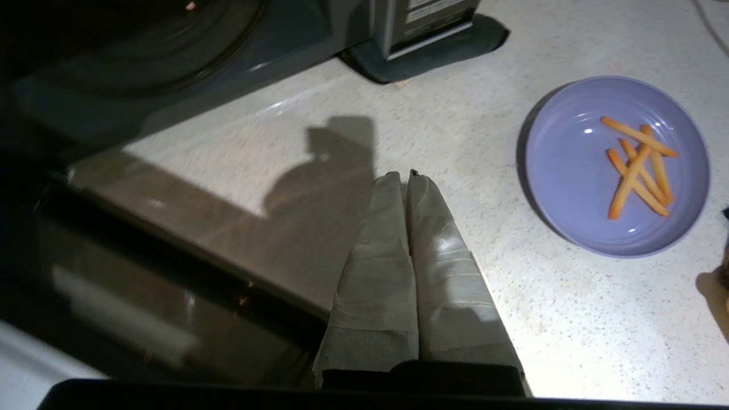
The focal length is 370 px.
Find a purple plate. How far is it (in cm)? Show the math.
Location: (573, 177)
Edges: (528, 137), (706, 196)
Apparent span = √((706 − 528)² + (196 − 137)²) = 188 px
Real span ≈ 19.6 cm
Distance from the camera = focal length × real span ÷ apparent span = 370 × 19.6 ÷ 188 = 38.6 cm
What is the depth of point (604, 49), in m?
0.415
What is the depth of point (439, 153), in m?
0.399
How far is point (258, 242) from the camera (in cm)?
38.8
